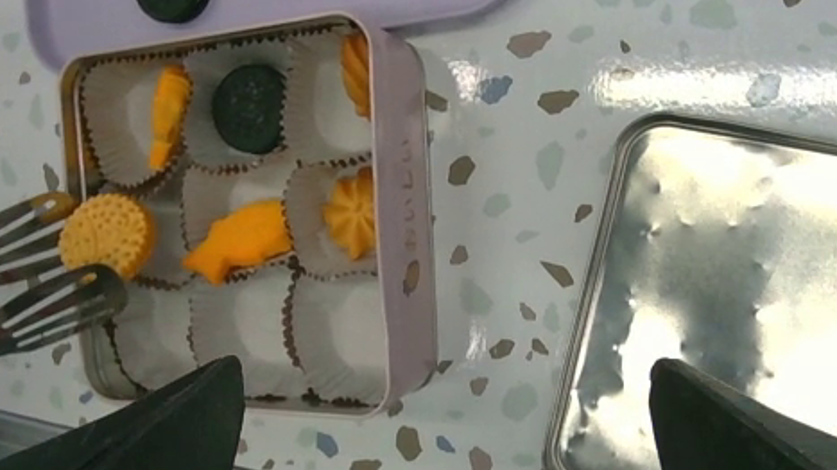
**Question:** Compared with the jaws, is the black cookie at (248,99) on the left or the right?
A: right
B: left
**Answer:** B: left

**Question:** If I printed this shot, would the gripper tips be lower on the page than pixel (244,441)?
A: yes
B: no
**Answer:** B: no

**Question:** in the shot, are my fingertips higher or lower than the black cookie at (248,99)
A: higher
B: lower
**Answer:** B: lower

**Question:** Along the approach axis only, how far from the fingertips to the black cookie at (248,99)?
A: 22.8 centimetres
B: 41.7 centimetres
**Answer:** A: 22.8 centimetres

